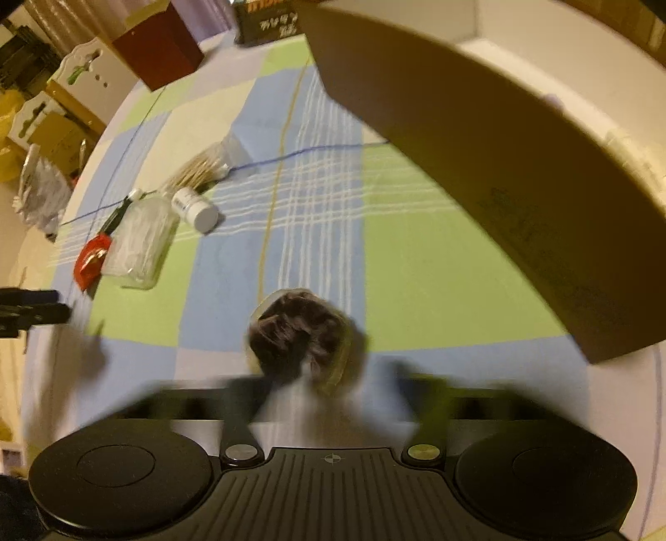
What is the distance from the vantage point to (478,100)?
11.7 cm

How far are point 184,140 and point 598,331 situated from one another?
44.3 centimetres

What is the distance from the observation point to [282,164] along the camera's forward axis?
26.5 centimetres

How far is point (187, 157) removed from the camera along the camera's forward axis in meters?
0.311

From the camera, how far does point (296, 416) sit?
182mm

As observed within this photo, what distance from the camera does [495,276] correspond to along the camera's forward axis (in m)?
0.183

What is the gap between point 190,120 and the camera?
1.134ft

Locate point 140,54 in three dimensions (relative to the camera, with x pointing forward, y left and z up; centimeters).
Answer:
(34.6, 33.3, 40.7)

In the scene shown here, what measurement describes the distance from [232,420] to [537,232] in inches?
6.48

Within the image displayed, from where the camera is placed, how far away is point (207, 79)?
386 mm

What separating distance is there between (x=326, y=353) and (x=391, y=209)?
0.125 metres

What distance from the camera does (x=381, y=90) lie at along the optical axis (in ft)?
0.622

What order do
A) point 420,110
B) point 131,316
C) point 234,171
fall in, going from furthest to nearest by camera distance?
point 234,171, point 131,316, point 420,110

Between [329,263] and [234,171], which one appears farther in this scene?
[234,171]

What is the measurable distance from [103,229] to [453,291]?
0.380m

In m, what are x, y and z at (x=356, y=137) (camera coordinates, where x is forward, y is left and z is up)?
(0.256, -0.022, 0.135)

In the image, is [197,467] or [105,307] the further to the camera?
[105,307]

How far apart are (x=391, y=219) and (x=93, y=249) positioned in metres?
0.312

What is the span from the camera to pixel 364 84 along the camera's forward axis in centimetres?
20.4

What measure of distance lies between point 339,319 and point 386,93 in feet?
0.533

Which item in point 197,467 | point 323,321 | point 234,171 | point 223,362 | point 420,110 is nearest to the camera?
point 197,467

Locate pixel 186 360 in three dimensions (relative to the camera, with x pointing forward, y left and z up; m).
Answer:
(0.216, 0.111, -0.055)

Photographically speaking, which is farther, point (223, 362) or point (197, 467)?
point (223, 362)
